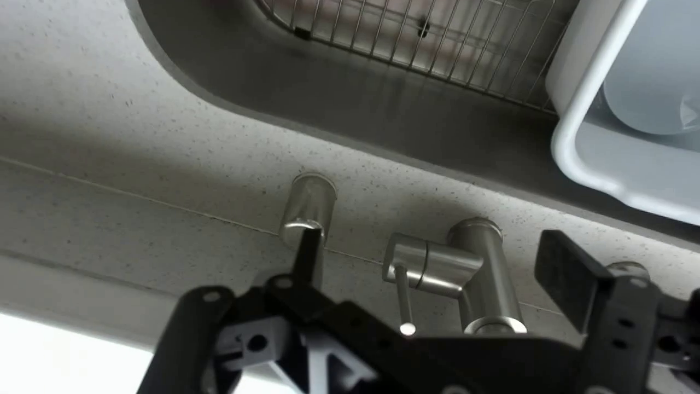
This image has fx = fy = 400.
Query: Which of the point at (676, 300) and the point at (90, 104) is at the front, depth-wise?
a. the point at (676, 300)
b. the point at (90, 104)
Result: a.
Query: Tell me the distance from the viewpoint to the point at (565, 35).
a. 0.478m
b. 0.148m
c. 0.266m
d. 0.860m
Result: a.
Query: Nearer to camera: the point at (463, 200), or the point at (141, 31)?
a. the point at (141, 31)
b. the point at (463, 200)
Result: a.
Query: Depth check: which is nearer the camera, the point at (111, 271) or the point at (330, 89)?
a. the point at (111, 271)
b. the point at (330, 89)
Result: a.
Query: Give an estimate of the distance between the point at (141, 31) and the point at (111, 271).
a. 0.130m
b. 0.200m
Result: b.
